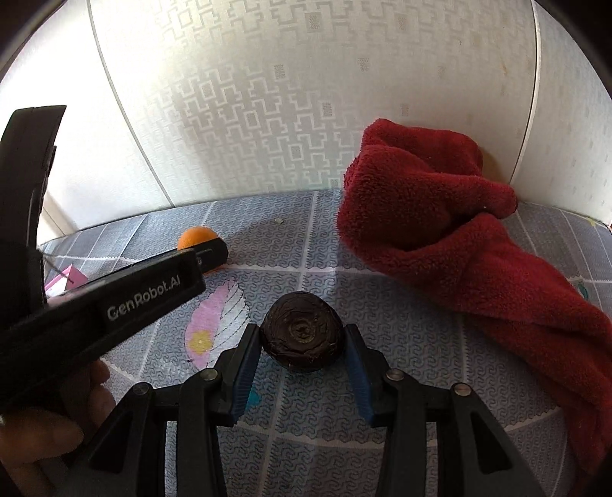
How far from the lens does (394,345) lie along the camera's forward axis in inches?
4.65

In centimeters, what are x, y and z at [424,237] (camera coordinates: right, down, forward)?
(6.0, -1.4, 10.3)

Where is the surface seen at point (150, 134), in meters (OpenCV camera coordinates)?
(-0.151, -0.133, 0.172)

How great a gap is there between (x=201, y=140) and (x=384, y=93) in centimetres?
16.2

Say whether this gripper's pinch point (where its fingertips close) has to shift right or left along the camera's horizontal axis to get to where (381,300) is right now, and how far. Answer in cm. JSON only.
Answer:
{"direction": "right", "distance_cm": 4.8}

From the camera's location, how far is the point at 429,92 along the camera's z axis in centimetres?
12.2

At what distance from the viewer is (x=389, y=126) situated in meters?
0.128

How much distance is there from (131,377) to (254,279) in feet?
0.403

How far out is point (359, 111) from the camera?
0.489ft

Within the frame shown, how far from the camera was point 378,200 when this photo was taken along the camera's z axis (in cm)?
10.0

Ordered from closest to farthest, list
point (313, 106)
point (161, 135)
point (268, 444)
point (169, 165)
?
point (268, 444) < point (313, 106) < point (161, 135) < point (169, 165)

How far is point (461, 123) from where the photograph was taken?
0.439 feet

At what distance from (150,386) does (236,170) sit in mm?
198

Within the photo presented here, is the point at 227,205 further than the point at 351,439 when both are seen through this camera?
Yes

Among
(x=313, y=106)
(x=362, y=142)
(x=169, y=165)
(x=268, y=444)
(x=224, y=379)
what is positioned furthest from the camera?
(x=169, y=165)

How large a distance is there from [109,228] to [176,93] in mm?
225

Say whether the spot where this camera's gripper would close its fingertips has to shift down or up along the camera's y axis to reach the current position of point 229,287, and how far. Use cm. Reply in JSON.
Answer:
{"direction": "up", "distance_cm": 2.2}

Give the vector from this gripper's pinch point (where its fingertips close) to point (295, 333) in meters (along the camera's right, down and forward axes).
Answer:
(-0.004, -0.005, -0.021)

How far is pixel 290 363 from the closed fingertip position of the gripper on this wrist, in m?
0.027

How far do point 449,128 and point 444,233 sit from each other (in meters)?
0.118

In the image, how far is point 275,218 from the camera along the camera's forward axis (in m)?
0.194

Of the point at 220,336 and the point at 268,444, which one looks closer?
the point at 268,444

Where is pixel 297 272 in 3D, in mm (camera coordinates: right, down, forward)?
(-3, 4, 159)

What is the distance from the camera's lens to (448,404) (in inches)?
2.38

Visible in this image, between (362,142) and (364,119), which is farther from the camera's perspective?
(364,119)

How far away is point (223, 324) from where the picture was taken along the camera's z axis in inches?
5.63

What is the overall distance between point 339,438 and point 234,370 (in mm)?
66
